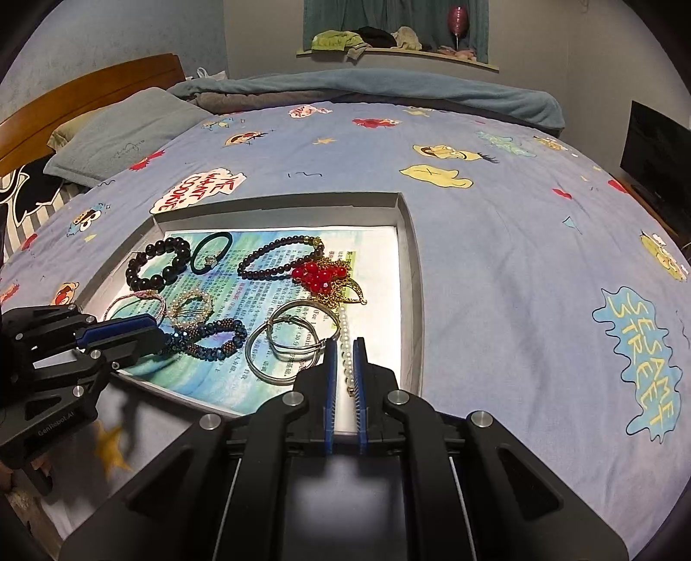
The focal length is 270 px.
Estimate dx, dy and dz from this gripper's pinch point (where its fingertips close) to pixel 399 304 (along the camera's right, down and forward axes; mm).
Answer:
(36, -22, 42)

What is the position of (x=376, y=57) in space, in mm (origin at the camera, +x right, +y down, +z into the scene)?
(265, -1747, 1497)

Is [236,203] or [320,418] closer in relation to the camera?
[320,418]

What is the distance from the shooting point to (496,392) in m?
0.120

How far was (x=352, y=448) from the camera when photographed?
10.7 cm

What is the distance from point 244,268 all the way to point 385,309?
0.397 feet

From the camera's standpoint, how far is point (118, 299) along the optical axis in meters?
0.186

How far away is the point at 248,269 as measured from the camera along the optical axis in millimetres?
212

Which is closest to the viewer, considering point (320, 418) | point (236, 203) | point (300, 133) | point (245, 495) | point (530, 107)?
point (245, 495)

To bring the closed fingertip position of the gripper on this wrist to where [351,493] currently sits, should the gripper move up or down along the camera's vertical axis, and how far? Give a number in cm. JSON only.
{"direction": "down", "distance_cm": 5.8}

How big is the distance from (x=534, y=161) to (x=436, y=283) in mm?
479

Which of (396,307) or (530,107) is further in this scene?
(530,107)

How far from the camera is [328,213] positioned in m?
0.237

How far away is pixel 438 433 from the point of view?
2.47 inches

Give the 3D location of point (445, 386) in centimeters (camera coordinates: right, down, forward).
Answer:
(5.6, 5.6, 12.9)

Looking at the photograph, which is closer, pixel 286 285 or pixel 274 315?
pixel 274 315

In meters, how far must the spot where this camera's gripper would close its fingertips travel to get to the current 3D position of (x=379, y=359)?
0.025

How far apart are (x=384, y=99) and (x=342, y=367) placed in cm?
105.4

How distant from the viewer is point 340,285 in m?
0.188

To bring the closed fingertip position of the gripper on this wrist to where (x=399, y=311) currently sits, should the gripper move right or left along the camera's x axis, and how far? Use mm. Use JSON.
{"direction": "right", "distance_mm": 35}

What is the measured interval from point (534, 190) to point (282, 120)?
69.1 cm

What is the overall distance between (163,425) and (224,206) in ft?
0.691

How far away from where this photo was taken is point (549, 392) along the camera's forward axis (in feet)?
0.369

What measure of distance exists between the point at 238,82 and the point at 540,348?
136.2cm

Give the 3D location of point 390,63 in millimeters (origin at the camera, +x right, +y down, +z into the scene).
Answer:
(369, -1705, 1515)

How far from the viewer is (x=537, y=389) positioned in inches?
4.56

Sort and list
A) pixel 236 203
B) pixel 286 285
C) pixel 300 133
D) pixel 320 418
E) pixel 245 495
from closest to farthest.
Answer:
1. pixel 245 495
2. pixel 320 418
3. pixel 286 285
4. pixel 236 203
5. pixel 300 133
